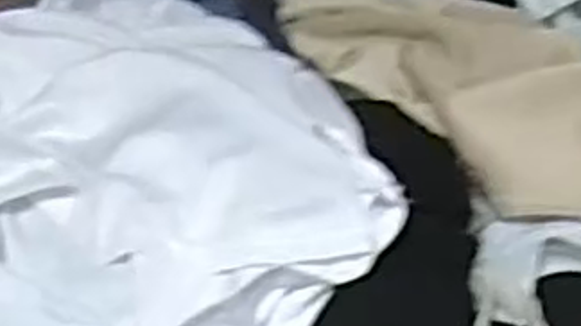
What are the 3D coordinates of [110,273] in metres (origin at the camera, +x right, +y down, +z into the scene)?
(-0.109, 0.067, 0.695)

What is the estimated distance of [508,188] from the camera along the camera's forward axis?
0.801 m

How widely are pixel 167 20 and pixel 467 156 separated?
0.262 meters

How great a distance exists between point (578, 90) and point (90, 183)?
0.363 metres

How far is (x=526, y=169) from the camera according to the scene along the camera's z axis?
805 mm

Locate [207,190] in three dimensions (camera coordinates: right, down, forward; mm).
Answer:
(-52, 17, 714)

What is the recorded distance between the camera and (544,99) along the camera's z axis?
84.2 centimetres

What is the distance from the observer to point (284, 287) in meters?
0.649

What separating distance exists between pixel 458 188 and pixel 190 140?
175 mm

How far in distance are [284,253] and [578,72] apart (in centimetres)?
31.7

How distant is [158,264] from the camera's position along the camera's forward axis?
0.697 metres

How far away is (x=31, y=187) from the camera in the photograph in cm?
76.4

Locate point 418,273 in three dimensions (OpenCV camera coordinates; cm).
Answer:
(7.4, 6.4, 66.0)

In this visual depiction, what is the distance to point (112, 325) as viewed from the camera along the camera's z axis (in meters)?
0.664

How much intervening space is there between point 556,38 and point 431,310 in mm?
335

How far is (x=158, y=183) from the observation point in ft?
2.388

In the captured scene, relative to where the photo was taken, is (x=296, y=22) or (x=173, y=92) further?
(x=296, y=22)

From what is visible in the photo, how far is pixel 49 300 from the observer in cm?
68.0

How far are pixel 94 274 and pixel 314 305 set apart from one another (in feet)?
0.461
